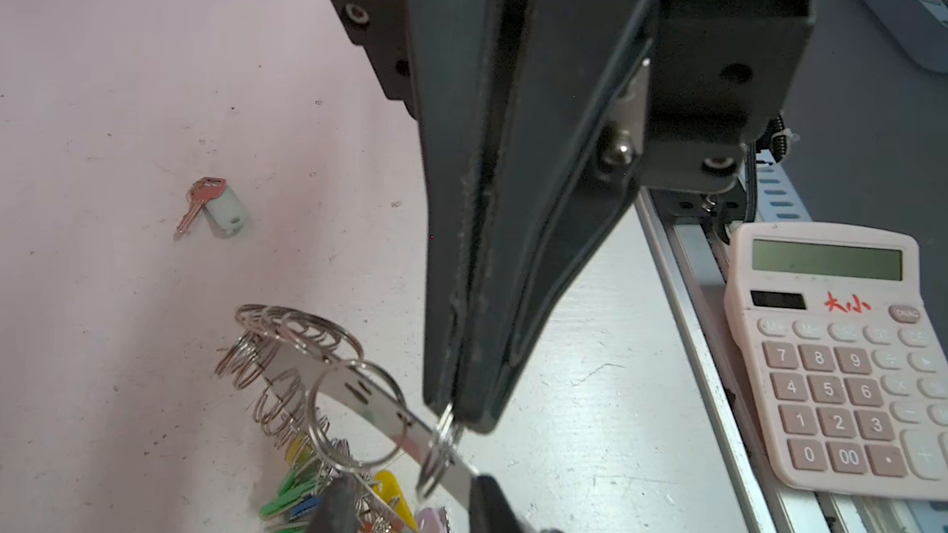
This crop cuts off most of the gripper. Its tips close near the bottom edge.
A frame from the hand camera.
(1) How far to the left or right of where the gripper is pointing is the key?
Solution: left 154 mm
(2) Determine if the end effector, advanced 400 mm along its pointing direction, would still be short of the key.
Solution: no
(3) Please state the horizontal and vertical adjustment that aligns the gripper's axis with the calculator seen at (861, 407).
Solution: right 257 mm, down 136 mm
